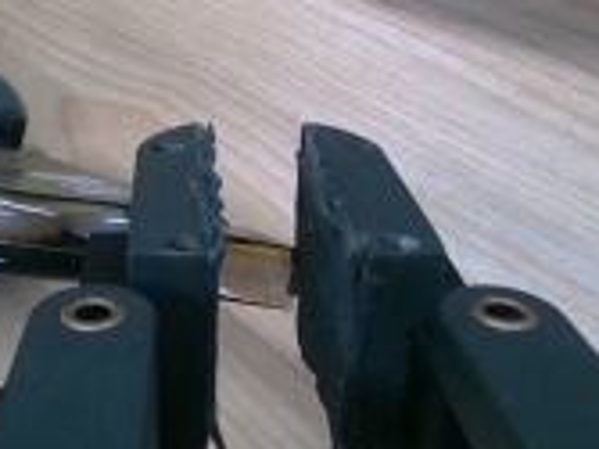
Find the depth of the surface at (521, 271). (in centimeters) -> 12.7cm
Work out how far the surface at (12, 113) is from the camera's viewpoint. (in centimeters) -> 14.8cm
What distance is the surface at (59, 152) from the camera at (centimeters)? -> 17.0cm
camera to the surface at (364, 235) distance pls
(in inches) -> 3.0in
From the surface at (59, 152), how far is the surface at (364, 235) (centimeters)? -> 11.4cm
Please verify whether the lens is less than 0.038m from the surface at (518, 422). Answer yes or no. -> No
